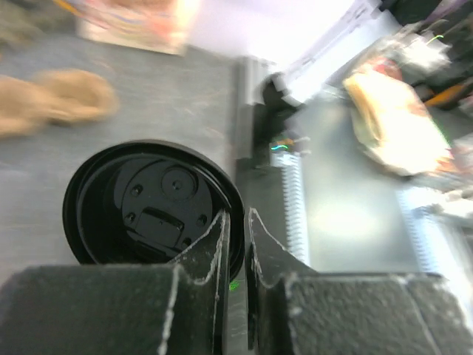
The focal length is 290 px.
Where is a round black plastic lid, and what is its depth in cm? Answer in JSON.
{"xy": [142, 200], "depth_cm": 14.8}
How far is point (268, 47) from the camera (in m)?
0.815
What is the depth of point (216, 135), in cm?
63.6
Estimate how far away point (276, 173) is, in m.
0.650
